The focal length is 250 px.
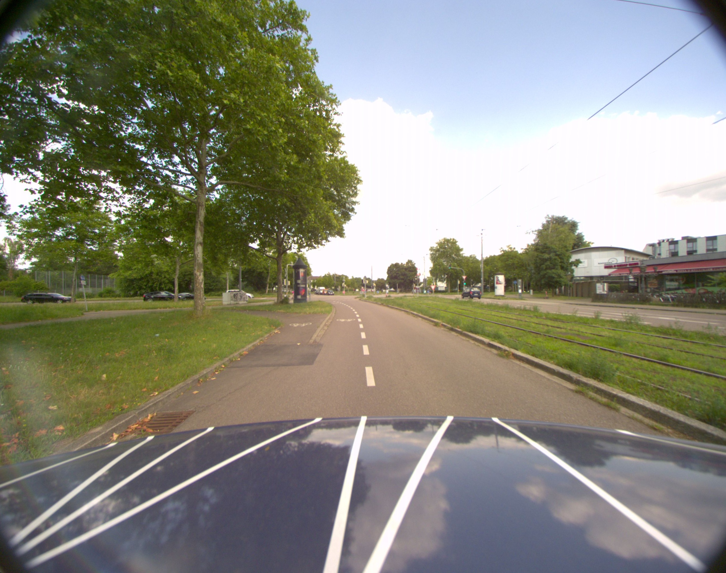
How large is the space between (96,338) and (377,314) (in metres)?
12.0

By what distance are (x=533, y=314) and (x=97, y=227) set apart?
139ft

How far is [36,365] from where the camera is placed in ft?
16.5

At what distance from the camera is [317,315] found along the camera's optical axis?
14693mm

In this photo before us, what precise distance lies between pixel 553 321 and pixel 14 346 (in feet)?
61.3

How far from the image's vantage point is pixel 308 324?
1120cm

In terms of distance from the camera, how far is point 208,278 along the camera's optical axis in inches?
2189

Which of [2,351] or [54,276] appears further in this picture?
[54,276]

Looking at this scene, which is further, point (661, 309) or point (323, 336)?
point (661, 309)

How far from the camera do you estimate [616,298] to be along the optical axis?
2412 centimetres

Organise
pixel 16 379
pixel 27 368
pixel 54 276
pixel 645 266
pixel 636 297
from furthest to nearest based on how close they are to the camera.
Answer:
pixel 54 276 > pixel 645 266 > pixel 636 297 > pixel 27 368 > pixel 16 379

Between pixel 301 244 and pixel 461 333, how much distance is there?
822 inches

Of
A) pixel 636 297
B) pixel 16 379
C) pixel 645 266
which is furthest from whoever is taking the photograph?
pixel 645 266

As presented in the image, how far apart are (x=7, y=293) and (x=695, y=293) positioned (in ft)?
344

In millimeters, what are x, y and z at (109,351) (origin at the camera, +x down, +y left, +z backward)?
(1451, 5952, -5954)

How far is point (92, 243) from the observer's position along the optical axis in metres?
29.7

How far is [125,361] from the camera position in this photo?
5407 mm

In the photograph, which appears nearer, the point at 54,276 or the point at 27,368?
the point at 27,368

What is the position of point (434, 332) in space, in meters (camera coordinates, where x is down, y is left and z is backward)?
(1.54, -2.50, -9.18)

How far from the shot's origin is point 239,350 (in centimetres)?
650

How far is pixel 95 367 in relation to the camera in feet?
15.9

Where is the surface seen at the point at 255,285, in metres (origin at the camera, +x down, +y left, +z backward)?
(-1.04, 28.33, -66.24)

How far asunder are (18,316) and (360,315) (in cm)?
1664
